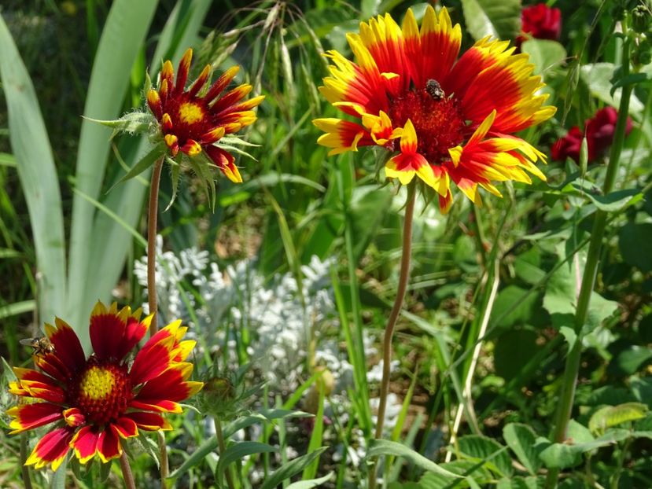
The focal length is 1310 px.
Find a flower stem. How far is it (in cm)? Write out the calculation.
Position in the image: (152, 243)
Edges: (150, 336), (161, 156)
Span in the image = sqrt((161 - 150)**2 + (336 - 156)**2) = 180 px
Actual span ~ 6.4 cm
Distance from the camera = focal length * actual span / span in the image = 1310 * 6.4 / 180 = 46.6 cm
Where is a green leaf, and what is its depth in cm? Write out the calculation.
Position in the image: (406, 454)
Edges: (370, 443), (459, 476)
Span in the image = sqrt((459 - 370)**2 + (476 - 443)**2) = 95 px
Actual span ~ 3.5 cm
Distance from the camera = focal length * actual span / span in the image = 1310 * 3.5 / 95 = 48.3 cm
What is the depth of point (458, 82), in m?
0.513
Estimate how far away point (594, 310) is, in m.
0.562
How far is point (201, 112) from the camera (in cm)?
47.5
